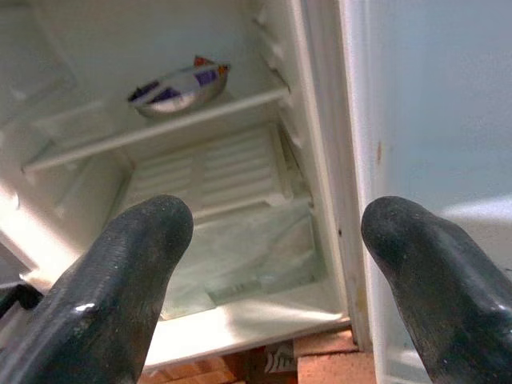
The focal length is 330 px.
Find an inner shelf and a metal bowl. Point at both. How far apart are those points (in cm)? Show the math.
Inner shelf: at (153, 132), depth ≈ 45.4 cm
Metal bowl: at (180, 87), depth ≈ 46.4 cm
Difference across the image ≈ 7.5 cm
Depth difference = 46.4 − 45.4 = 1.0 cm
Straight-line distance = √(difference across the image² + depth difference²) = √(7.5² + 1.0²) = 7.6 cm
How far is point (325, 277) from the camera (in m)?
0.64
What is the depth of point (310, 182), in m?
0.48
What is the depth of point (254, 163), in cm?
59.3
